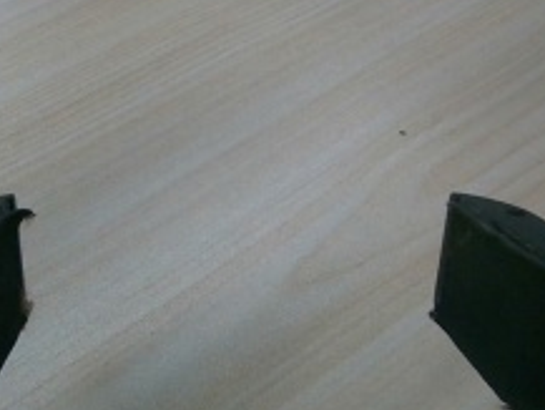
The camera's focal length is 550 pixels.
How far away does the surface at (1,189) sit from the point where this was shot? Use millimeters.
Depth: 145 millimeters.
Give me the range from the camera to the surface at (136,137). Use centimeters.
16.0 centimeters, roughly.
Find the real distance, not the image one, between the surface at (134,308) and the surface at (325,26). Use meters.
~0.118 meters
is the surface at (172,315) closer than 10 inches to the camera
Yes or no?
Yes.
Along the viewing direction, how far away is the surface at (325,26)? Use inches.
7.6 inches, roughly.
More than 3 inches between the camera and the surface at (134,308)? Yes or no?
Yes.
